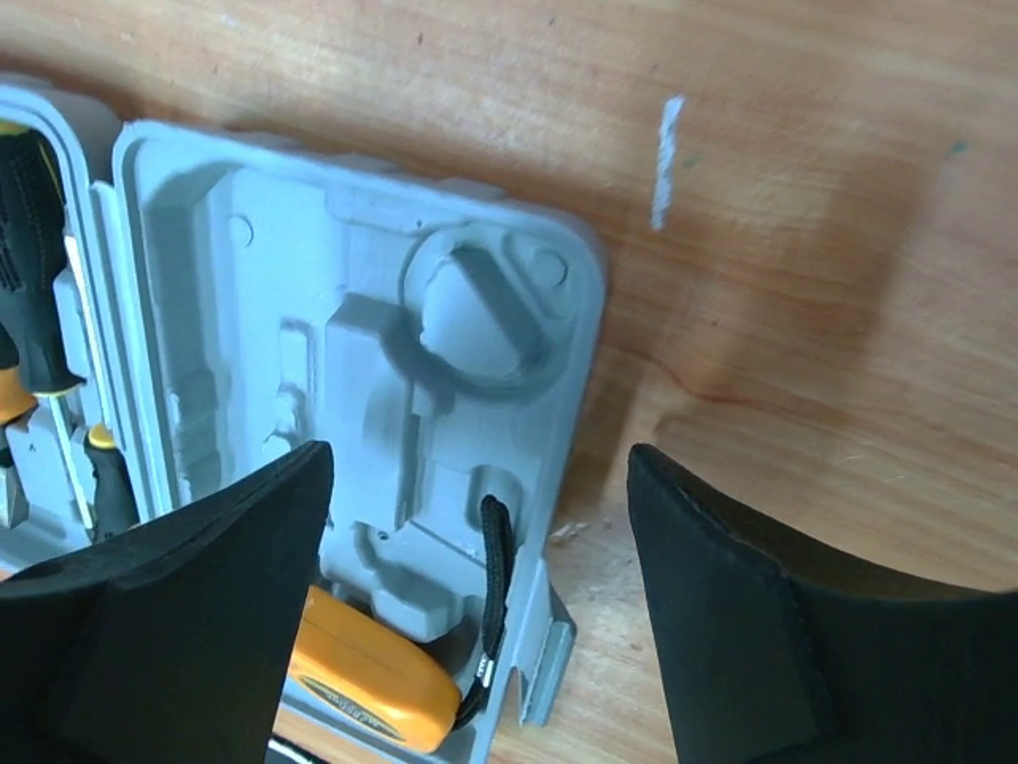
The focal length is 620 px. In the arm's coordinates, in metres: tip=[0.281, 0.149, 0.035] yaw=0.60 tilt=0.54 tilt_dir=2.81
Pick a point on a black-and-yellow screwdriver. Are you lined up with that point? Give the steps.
Black-and-yellow screwdriver: pixel (34, 255)
Where the gripper would land: (489, 442)
Gap right in the picture ≈ -0.134 m
Gap up in the picture ≈ 0.038 m
Picture right, in the arm's axes = (cos(yaw), sin(yaw)) = (cos(0.60), sin(0.60)) = (0.825, 0.565)
Picture up, in the arm's axes = (-sin(yaw), cos(yaw)) = (-0.565, 0.825)
Move = gap right · picture right + gap up · picture up = -0.134 · (0.825, 0.565) + 0.038 · (-0.565, 0.825) = (-0.132, -0.044) m
Target = tip + move = (0.281, 0.149) + (-0.132, -0.044) = (0.149, 0.105) m
Length of the move = √((-0.132)² + (-0.044)²) = 0.139 m
Lined up (within 0.02 m)? 0.139 ≥ 0.02, so no
